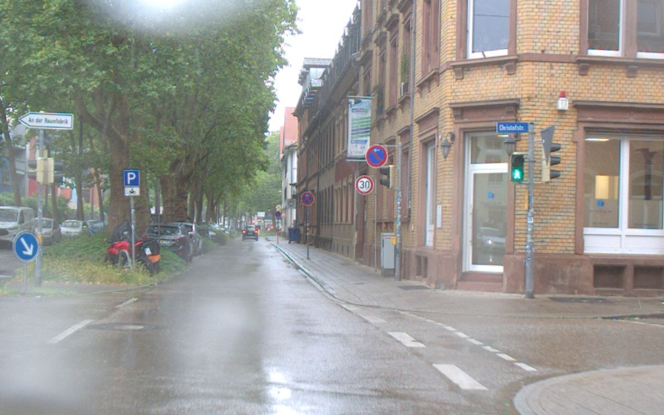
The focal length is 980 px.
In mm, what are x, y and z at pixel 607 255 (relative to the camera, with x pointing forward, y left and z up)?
(21410, -5930, -988)

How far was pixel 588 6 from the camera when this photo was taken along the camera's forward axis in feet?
70.4

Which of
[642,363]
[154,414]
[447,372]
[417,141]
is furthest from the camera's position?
[417,141]

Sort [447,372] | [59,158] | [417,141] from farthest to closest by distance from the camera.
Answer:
[59,158] > [417,141] > [447,372]

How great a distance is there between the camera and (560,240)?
2125 cm

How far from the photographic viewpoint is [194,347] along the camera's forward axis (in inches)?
442

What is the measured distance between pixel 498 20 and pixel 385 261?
283 inches

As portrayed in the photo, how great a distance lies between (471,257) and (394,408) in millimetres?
14466

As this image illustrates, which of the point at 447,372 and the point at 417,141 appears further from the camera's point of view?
the point at 417,141

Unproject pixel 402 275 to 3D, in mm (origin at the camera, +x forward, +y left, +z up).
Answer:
(25997, -1865, -1707)

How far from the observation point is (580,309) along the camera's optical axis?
1910cm

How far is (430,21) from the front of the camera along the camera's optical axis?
83.5ft

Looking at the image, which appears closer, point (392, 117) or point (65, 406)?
point (65, 406)

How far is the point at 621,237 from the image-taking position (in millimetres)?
21712

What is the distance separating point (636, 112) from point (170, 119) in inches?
1365

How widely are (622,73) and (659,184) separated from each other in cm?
663

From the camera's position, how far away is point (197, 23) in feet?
96.4

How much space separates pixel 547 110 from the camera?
21.2 m

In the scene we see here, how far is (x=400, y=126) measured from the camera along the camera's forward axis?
29774 mm

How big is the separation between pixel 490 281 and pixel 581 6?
5969 mm

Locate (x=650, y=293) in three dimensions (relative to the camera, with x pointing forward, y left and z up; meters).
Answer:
(21.46, -6.87, -1.78)

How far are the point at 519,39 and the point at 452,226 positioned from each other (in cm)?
417

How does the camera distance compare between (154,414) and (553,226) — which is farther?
(553,226)
